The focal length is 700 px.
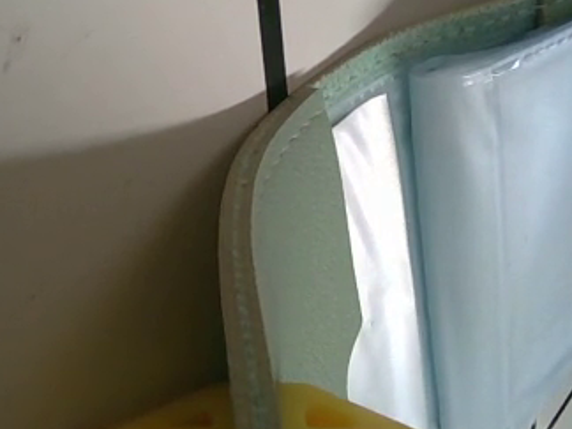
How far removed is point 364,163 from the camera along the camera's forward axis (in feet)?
0.327

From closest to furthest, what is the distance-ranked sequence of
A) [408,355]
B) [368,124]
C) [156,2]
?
[156,2] → [368,124] → [408,355]

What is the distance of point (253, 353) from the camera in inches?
2.83

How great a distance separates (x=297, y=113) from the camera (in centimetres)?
8.6

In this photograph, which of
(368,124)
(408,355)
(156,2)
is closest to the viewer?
(156,2)

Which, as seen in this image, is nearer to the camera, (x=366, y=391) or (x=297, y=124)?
(x=297, y=124)

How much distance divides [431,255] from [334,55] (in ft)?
0.129

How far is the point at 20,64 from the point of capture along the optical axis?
0.060 m

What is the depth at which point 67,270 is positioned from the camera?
7.0cm

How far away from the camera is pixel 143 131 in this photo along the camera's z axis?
7.3 cm

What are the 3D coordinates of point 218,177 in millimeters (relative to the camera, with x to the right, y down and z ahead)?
(-8, -5, 84)

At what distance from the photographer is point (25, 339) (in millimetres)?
69

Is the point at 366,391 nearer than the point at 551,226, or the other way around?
the point at 366,391

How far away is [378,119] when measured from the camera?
0.100 m

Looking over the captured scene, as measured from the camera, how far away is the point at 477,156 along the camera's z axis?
0.106m

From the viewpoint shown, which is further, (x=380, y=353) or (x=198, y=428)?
(x=380, y=353)

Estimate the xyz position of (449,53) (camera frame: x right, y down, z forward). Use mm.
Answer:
(25, -25, 107)

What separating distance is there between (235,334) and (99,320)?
0.015m

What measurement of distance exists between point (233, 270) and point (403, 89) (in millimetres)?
43

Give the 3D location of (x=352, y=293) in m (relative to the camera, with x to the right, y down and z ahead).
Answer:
(0.009, 0.011, 0.103)

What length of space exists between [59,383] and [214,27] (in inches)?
1.65
